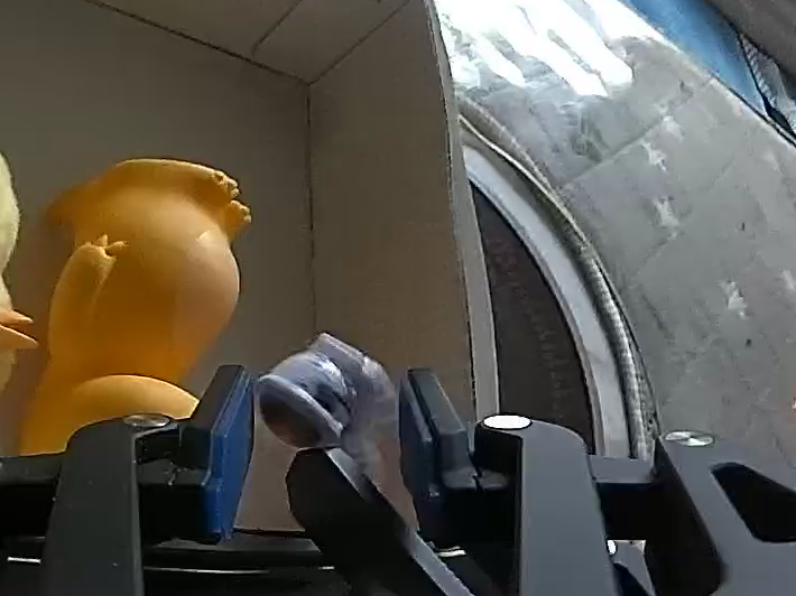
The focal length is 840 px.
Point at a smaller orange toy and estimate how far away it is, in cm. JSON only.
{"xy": [145, 290], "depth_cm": 18.1}
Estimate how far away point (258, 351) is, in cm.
25.0
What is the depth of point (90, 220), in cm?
19.0
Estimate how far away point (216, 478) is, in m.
0.10
